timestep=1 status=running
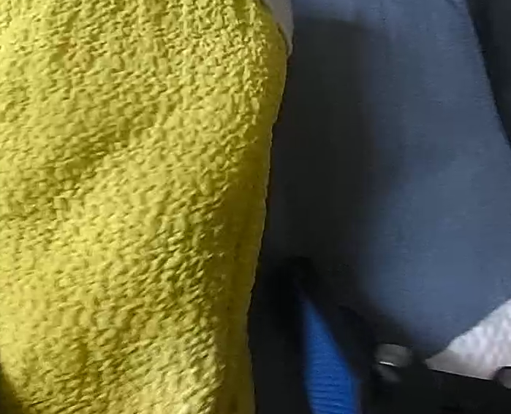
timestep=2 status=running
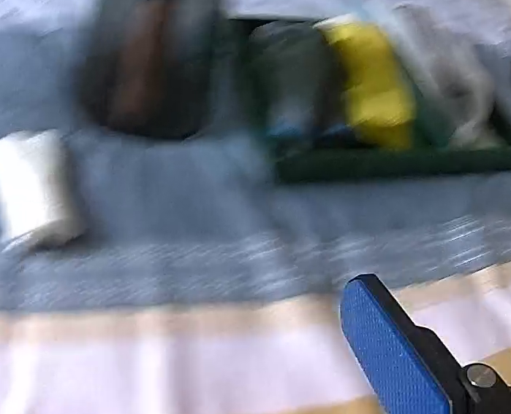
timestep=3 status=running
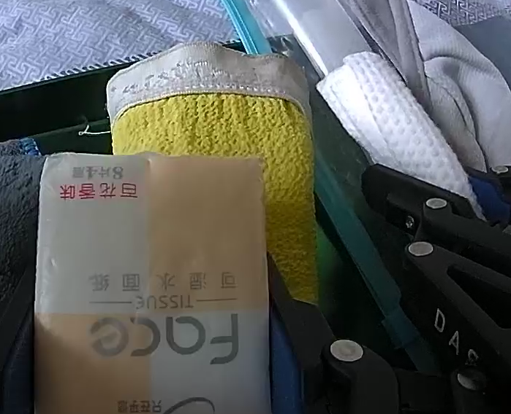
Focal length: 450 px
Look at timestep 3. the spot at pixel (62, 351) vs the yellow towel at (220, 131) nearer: The spot at pixel (62, 351).
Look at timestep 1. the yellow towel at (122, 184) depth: 0.08 m.
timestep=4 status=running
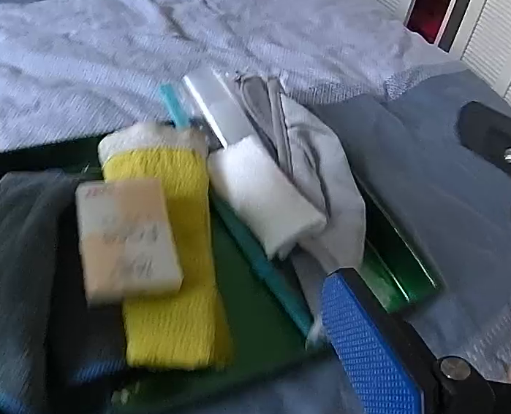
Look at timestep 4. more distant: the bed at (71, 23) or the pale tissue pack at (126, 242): The bed.
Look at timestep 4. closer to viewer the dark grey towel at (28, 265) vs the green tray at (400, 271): The dark grey towel.
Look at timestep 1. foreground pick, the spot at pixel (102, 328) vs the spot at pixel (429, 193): The spot at pixel (102, 328).
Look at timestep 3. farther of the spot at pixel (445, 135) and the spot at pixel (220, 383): The spot at pixel (445, 135).
